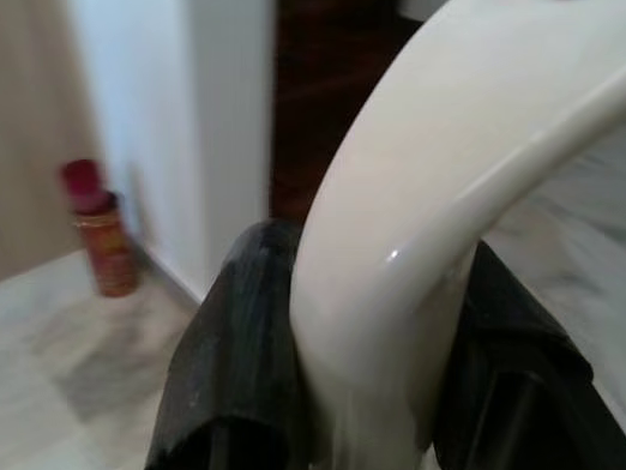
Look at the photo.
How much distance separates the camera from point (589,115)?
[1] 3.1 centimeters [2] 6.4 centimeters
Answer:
2
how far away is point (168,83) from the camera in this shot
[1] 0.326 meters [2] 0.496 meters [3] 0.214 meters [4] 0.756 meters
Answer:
4
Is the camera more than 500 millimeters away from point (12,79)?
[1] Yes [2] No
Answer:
1
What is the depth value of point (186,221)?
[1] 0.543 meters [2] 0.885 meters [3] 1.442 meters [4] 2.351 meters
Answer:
2
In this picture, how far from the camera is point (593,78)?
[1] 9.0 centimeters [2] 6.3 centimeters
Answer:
2
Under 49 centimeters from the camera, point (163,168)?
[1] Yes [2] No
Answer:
2
